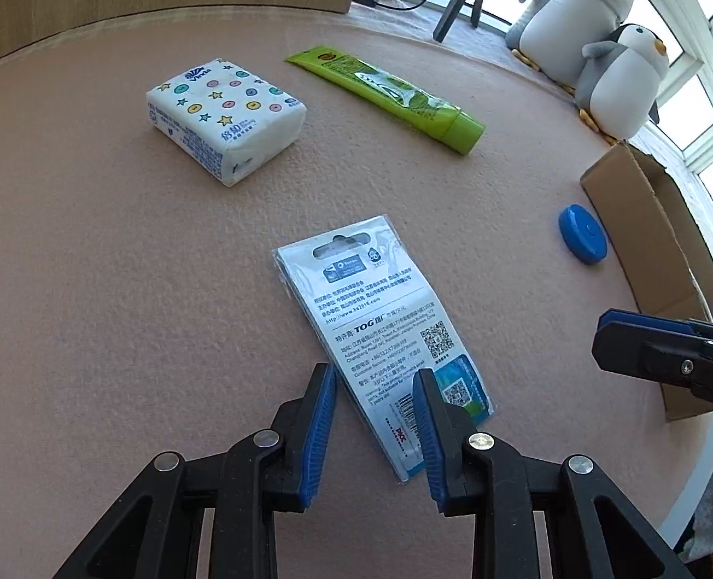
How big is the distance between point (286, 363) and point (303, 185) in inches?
3.46

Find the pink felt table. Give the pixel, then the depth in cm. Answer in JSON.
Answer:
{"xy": [99, 297], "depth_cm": 11.0}

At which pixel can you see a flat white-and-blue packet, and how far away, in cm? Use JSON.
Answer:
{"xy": [373, 308], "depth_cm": 13.7}

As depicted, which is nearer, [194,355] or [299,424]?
[299,424]

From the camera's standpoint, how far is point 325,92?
200 mm

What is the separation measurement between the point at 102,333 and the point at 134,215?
0.056 metres

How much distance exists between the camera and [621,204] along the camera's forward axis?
0.722 feet

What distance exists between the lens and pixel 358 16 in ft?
0.945

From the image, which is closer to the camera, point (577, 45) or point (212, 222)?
point (212, 222)

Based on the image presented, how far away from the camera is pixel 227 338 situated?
4.78 inches

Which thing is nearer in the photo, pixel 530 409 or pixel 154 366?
pixel 154 366

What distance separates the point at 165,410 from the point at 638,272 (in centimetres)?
33.4

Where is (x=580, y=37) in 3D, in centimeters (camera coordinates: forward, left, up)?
(31.3, -33.1, 38.3)

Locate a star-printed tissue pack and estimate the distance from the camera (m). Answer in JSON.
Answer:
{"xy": [223, 119], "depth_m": 0.129}

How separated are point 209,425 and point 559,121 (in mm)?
447

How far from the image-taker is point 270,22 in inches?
9.18

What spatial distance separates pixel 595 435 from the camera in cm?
15.1

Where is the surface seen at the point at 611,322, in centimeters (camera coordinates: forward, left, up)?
(9.7, -9.3, -1.2)

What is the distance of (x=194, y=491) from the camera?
0.205ft

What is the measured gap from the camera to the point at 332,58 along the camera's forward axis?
0.209 m

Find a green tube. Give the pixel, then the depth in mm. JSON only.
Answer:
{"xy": [389, 92], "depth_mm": 201}
